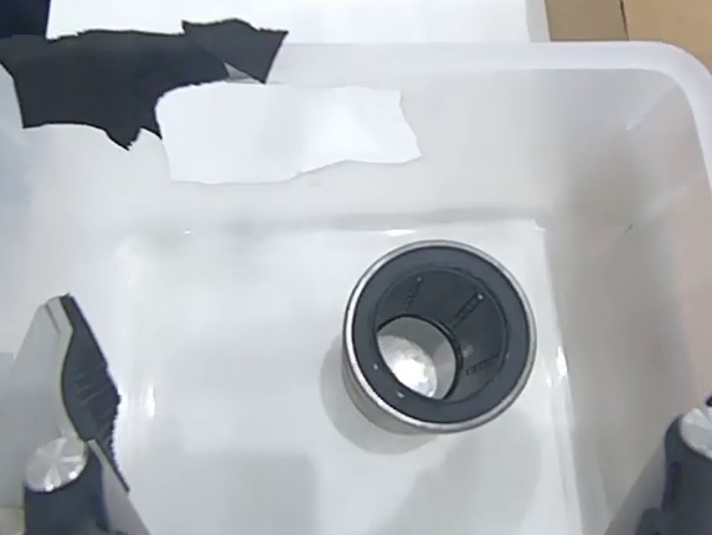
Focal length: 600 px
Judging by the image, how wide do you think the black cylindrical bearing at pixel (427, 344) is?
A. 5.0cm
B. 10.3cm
A

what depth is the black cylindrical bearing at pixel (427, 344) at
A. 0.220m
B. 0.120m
A

